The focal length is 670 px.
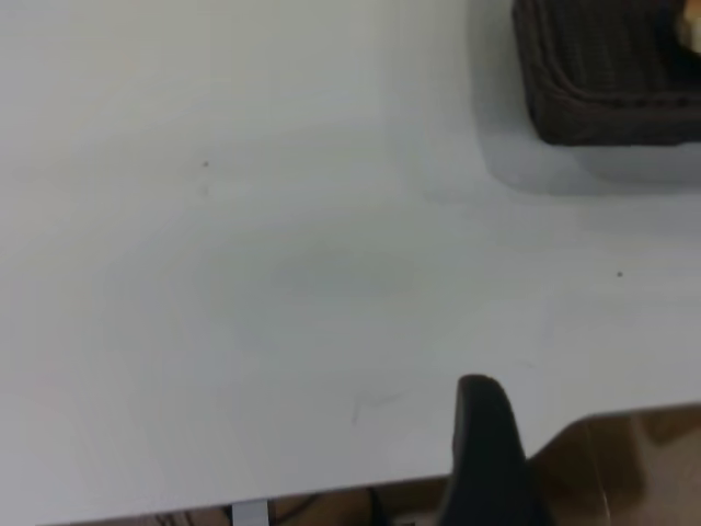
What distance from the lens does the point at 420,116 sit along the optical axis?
0.498 meters

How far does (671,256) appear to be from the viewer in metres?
0.458

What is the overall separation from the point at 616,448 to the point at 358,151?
974 millimetres

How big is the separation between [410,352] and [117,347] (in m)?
0.187

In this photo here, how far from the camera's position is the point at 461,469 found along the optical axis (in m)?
0.093

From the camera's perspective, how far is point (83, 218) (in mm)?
465

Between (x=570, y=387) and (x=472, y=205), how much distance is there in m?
0.139

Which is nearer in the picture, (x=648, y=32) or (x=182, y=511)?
(x=182, y=511)

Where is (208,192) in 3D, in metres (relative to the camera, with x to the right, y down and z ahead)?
(-0.105, -0.056, 0.473)

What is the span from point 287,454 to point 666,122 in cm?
30.6

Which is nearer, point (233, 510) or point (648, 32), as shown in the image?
point (233, 510)

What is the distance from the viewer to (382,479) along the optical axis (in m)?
0.404

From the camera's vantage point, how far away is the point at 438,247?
45.9 centimetres

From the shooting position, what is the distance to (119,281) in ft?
1.472

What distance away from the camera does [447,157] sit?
0.486m

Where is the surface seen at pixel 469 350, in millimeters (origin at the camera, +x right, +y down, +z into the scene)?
(72, 51, 433)

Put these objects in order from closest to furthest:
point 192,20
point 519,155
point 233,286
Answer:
point 233,286
point 519,155
point 192,20

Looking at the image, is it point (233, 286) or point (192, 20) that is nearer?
point (233, 286)

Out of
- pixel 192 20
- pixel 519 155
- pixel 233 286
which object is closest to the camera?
pixel 233 286

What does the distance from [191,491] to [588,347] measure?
262 millimetres

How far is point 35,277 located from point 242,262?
0.136m

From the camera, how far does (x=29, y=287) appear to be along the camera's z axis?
0.447 meters

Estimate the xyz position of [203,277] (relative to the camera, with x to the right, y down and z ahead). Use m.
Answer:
(-0.104, 0.005, 0.450)
